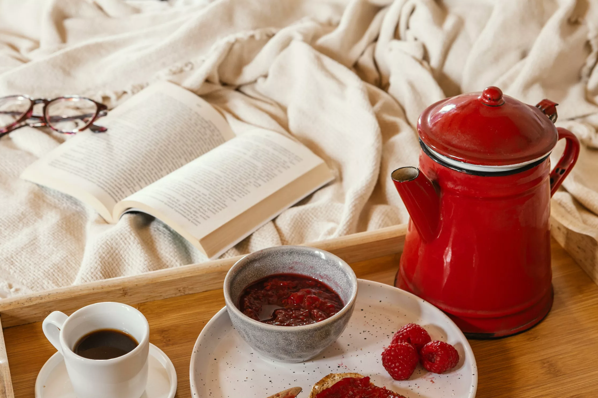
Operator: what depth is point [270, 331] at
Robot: Approximately 29.2 inches.
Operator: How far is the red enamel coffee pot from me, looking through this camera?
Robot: Approximately 30.5 inches.
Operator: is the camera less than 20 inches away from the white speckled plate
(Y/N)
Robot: N.
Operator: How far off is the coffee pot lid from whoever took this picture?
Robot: Approximately 29.4 inches.
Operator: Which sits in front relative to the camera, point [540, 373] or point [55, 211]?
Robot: Point [540, 373].
